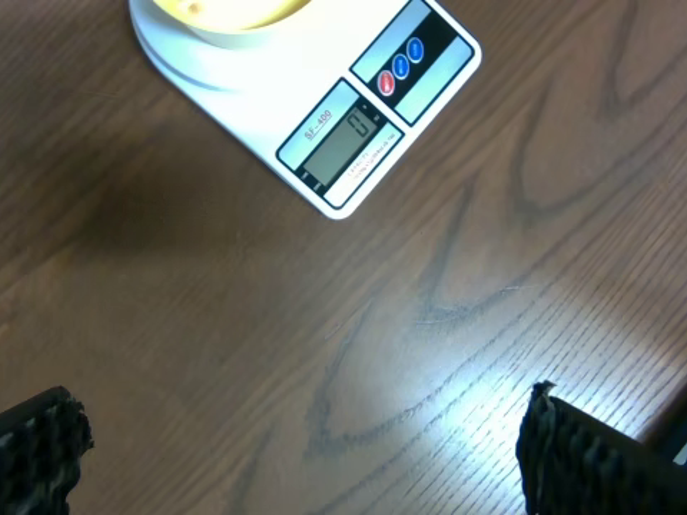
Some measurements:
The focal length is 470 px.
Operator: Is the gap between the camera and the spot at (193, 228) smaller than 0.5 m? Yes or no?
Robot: Yes
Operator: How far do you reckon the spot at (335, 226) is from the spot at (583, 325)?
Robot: 0.178 m
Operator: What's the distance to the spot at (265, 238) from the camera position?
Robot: 0.311 m
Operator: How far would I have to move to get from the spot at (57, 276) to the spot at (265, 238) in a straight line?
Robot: 0.144 m
